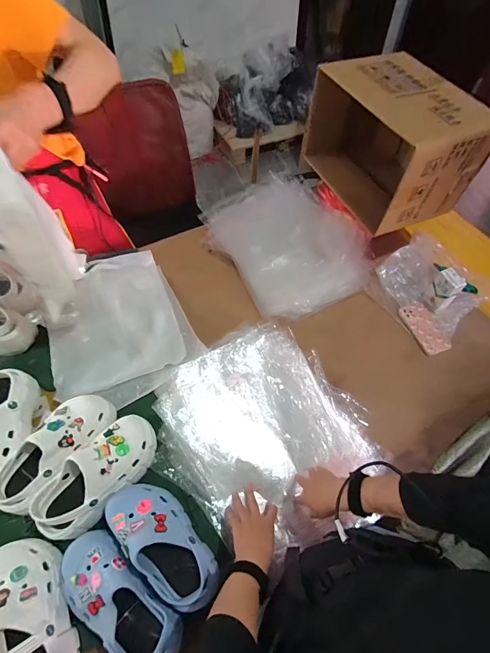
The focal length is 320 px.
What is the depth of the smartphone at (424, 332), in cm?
89.2
